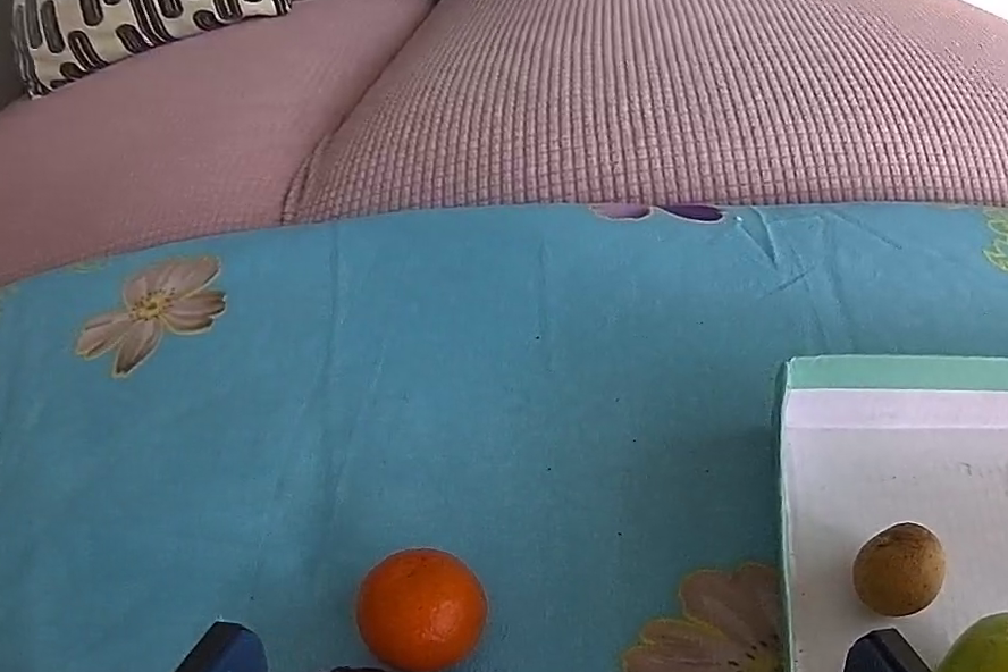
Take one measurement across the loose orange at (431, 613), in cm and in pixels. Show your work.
Actual size: about 3.5 cm
Edge pixels: (357, 592), (483, 629)
Size in pixels = sqrt((483 - 357)^2 + (629 - 592)^2) = 131 px
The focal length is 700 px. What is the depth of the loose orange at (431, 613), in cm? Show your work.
Depth = focal length * actual size / size in pixels = 700 * 3.5 / 131 = 18.7 cm
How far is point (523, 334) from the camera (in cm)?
26.3
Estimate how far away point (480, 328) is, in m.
0.267
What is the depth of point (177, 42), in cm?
60.8
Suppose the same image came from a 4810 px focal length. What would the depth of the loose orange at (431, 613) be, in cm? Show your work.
Depth = focal length * actual size / size in pixels = 4810 * 3.5 / 131 = 128.5 cm
